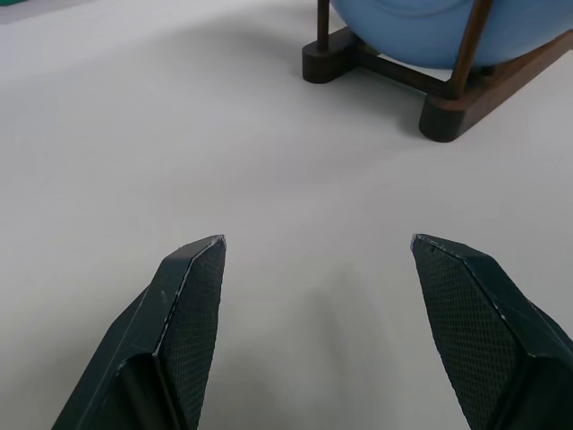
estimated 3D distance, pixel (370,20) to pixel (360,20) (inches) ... 0.3
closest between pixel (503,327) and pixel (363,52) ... pixel (503,327)
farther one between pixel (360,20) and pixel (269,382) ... pixel (360,20)
